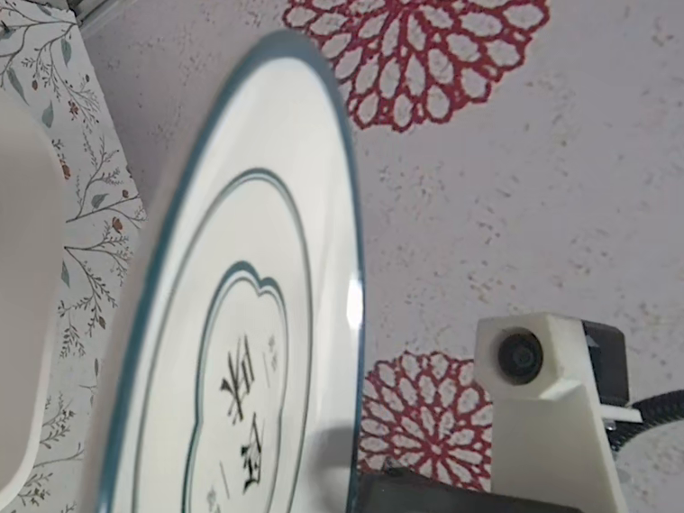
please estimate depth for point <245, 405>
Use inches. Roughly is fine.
Approximately 6 inches.
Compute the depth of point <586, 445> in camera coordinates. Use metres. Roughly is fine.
Approximately 0.25 metres.
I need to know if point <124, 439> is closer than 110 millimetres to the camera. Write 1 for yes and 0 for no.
1
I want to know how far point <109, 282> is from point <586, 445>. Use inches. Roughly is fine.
Approximately 14 inches.
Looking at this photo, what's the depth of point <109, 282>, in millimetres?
Approximately 473 millimetres.
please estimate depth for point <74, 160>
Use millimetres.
Approximately 479 millimetres.
